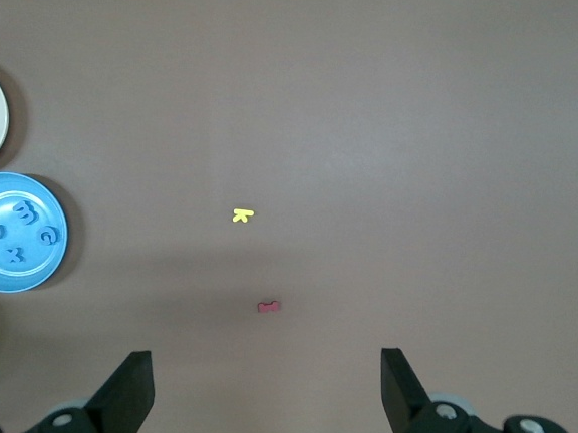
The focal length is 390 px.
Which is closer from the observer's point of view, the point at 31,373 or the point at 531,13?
the point at 531,13

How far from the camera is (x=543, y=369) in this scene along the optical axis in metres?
0.68

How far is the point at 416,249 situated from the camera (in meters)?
0.66

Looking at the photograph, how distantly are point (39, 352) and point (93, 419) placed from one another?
0.70m

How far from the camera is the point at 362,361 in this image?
0.68 m

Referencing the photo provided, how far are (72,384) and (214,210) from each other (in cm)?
39.7

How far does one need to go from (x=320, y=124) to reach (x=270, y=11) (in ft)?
0.67

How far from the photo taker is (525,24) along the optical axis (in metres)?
0.64

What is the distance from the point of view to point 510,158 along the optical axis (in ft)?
2.14

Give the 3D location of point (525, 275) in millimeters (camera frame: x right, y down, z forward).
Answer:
(410, 102, 665)

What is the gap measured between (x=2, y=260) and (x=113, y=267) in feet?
0.61

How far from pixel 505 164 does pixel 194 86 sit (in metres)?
0.54

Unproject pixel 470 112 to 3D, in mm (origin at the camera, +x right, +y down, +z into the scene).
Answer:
(305, -175, 646)

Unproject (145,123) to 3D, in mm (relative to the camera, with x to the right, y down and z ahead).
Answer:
(-241, -155, 649)

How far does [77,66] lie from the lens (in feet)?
2.11

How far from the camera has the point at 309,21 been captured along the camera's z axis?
2.089 feet

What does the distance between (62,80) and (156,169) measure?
214mm

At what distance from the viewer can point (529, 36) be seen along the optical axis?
0.64 m

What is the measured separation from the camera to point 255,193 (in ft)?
2.15
